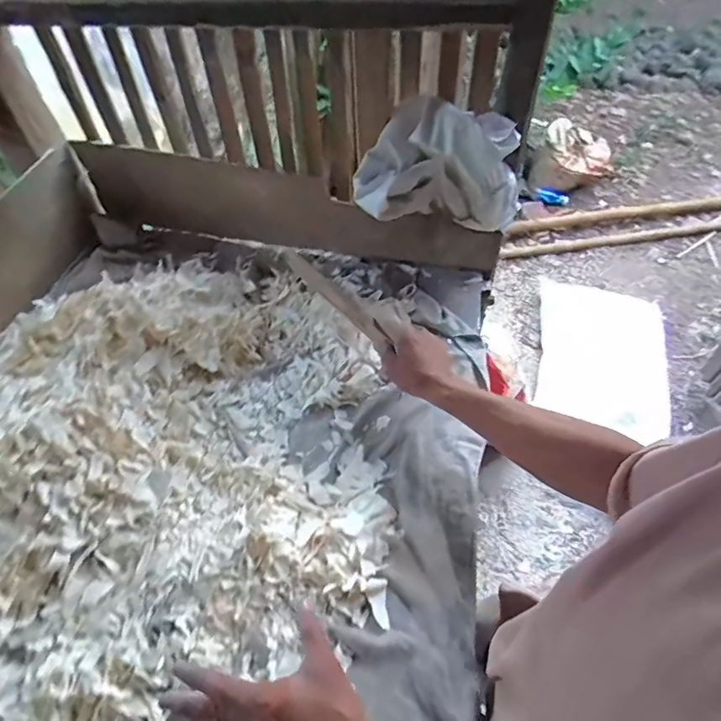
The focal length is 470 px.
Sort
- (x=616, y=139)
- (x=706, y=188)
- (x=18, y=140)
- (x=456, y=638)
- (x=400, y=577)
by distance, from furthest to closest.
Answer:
1. (x=616, y=139)
2. (x=706, y=188)
3. (x=18, y=140)
4. (x=400, y=577)
5. (x=456, y=638)

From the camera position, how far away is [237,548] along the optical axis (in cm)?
52.3

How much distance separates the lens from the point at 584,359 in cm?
176.5

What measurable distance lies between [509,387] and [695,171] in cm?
157.3

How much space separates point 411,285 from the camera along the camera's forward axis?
797 mm

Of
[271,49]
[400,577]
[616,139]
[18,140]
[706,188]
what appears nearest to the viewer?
[400,577]

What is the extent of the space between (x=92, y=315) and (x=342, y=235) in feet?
1.377

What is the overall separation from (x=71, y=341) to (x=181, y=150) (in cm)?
41.6

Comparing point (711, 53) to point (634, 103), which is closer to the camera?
point (711, 53)

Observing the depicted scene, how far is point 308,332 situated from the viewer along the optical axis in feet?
2.536

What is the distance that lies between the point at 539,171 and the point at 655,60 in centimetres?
76.9

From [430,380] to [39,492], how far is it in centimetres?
45.8

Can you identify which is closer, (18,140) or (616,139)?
(18,140)

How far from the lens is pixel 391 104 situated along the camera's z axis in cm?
67.2

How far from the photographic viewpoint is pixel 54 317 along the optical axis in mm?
670

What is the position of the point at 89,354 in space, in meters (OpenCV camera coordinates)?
(-0.370, -0.009, 0.648)

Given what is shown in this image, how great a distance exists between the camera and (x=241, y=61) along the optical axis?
0.710m

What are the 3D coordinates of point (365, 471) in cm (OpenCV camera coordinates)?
(0.7, 14.4, 61.9)

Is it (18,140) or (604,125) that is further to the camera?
(604,125)

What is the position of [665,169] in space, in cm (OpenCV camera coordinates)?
(127.3, -79.9, 198.3)

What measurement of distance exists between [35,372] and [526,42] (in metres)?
0.727

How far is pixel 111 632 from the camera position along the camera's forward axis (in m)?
0.501

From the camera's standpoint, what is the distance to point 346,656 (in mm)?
489
